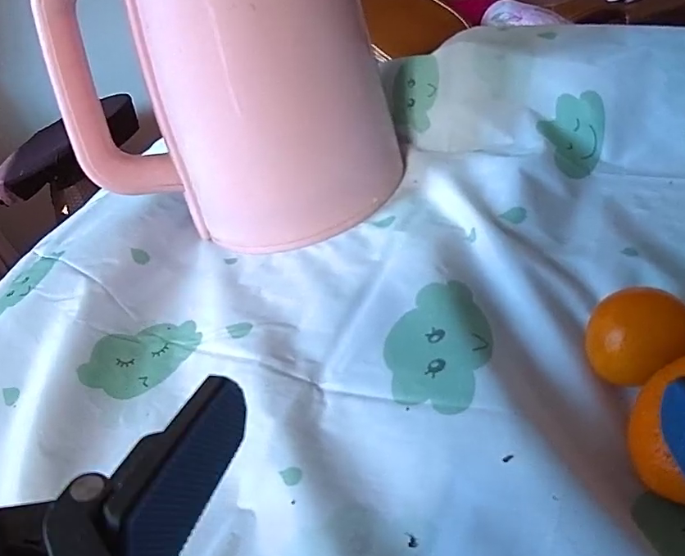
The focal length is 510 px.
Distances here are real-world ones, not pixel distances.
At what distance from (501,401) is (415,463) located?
1.44 inches

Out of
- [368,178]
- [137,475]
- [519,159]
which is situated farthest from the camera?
[368,178]

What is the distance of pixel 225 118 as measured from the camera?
0.806 feet

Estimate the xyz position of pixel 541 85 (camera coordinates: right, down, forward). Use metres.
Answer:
(0.121, -0.121, 0.279)

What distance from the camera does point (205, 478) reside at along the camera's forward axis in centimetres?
9.3

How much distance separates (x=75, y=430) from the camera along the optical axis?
0.663ft

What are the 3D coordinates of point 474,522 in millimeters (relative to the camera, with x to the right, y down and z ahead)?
(36, 74, 134)

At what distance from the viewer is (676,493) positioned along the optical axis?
0.107 metres

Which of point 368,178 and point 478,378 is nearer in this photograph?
point 478,378

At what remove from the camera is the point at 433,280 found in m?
0.218

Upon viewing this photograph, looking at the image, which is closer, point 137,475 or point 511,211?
point 137,475

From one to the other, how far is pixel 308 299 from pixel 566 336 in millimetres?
121

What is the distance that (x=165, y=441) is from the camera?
0.087m

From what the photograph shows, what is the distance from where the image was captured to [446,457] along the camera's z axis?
0.154 m

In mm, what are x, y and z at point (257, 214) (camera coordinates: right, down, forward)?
(-48, -34, 275)

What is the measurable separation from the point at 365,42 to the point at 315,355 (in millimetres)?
179

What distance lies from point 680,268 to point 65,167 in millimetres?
1735

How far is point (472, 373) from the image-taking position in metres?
0.174

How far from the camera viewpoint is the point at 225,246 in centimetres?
29.9

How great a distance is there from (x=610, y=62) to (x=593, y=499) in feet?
0.849

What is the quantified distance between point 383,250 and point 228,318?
86mm

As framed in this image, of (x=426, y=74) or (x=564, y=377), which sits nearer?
(x=564, y=377)

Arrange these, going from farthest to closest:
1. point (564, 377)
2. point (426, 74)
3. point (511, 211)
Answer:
point (426, 74) > point (511, 211) > point (564, 377)
